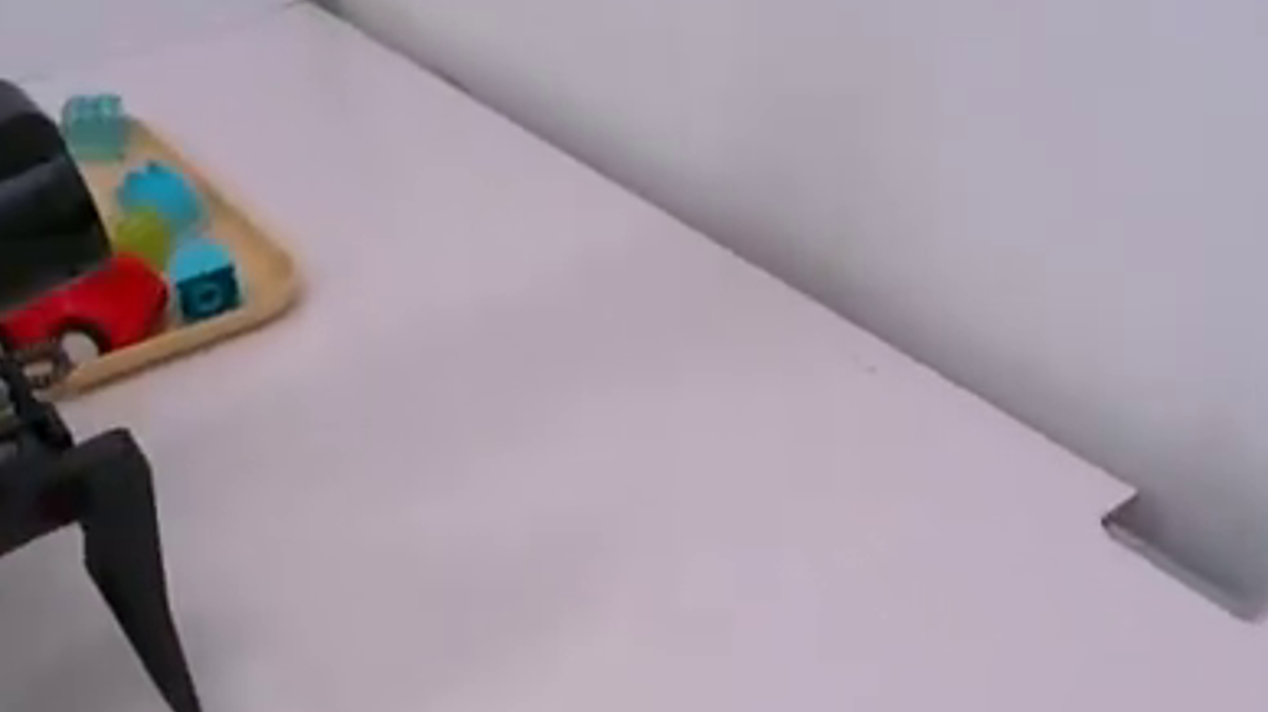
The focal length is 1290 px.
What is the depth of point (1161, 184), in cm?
47.5
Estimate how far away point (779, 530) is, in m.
0.488
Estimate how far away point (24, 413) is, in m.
0.364
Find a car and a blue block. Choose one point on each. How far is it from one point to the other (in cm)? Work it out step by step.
Car: at (106, 311), depth ≈ 57.8 cm
Blue block: at (155, 191), depth ≈ 67.0 cm
Gap in the image plane ≈ 7.1 cm
Depth gap = 67.0 − 57.8 = 9.2 cm
Total distance = √(gap in the image plane² + depth gap²) = √(7.1² + 9.2²) = 11.6 cm
